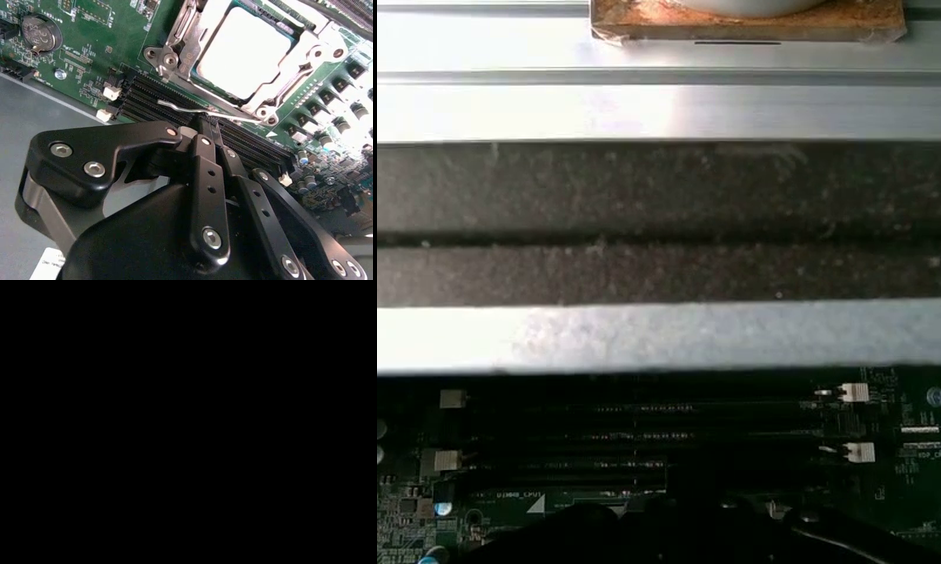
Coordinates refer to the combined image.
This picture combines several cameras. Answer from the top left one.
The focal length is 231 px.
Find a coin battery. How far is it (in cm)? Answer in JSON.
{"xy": [37, 32], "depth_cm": 13.9}
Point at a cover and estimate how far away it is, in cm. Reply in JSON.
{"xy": [181, 35], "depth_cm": 12.9}
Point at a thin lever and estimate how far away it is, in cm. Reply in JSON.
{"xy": [193, 111], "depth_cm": 16.4}
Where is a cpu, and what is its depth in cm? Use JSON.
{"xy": [244, 49], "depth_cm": 12.8}
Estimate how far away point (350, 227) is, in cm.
19.5
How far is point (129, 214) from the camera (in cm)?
6.8
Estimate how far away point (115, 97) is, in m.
0.148
